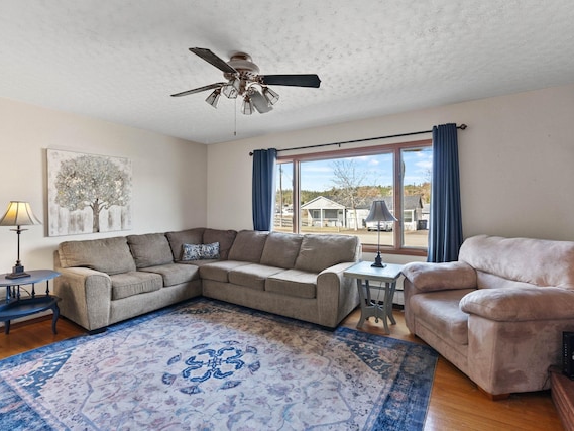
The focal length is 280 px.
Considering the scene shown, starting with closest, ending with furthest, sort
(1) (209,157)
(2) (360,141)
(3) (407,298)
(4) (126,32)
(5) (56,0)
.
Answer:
(5) (56,0), (4) (126,32), (3) (407,298), (2) (360,141), (1) (209,157)

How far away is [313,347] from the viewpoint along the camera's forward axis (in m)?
2.65

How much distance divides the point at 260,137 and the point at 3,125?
3210 millimetres

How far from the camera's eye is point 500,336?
1.88 metres

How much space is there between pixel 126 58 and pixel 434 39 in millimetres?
2364

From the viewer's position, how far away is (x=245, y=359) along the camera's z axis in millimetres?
2435

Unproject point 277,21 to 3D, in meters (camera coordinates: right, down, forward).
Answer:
(-0.06, -1.26, 1.85)

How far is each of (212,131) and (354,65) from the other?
276 cm

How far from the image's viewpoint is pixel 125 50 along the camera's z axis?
217 centimetres

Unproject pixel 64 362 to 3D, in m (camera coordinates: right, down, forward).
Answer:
(-1.88, 1.24, 2.39)

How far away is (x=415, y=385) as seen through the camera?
2.09 m

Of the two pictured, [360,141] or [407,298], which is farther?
[360,141]

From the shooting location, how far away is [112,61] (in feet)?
7.60

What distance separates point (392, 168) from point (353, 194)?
66 cm

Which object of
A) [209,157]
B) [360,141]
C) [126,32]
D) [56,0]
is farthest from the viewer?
[209,157]

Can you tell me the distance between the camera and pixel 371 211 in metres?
3.30

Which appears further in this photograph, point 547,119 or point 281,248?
point 281,248

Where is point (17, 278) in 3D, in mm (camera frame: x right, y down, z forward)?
(-2607, 605, 2735)

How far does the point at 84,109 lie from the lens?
345cm

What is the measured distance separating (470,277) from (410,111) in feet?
6.90

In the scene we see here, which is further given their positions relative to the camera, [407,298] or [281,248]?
[281,248]

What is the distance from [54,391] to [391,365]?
2528mm

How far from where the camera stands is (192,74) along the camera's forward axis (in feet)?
8.41
